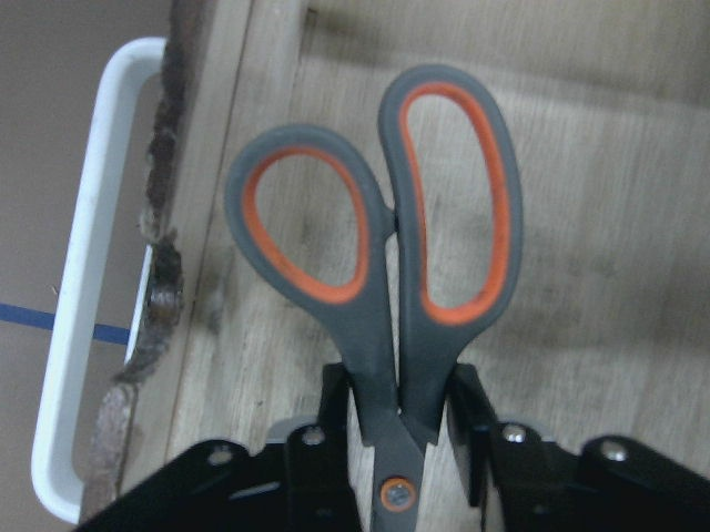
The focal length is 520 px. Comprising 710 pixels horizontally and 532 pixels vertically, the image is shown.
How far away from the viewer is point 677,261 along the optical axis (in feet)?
0.65

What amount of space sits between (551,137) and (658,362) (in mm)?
96

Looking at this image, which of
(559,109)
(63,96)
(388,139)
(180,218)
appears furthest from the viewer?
(63,96)

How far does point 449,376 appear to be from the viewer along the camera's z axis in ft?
0.44

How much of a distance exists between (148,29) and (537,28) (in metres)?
0.22

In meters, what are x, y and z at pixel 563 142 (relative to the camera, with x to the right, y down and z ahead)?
(0.076, -0.047, 0.198)

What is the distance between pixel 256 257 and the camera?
12.6 centimetres

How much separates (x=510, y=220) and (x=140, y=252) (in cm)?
24.3

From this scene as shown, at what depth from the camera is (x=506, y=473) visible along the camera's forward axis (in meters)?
0.09

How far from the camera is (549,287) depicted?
0.20 metres

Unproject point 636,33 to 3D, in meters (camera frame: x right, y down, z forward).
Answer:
(0.103, -0.088, 0.196)

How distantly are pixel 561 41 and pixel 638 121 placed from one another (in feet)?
0.14

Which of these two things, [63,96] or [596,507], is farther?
[63,96]

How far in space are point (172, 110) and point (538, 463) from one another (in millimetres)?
121

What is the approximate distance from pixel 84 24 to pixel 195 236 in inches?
8.63

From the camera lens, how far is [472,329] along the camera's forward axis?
0.431ft

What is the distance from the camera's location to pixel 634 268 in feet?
0.65

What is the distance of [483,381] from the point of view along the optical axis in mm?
202

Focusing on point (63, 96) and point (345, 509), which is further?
point (63, 96)

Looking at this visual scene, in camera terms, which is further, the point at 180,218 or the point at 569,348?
the point at 569,348

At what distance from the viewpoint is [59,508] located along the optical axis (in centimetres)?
17.3

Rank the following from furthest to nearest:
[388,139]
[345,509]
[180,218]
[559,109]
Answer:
[559,109] > [180,218] > [388,139] > [345,509]

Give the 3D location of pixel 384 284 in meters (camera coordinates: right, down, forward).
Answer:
(0.005, 0.005, 0.127)
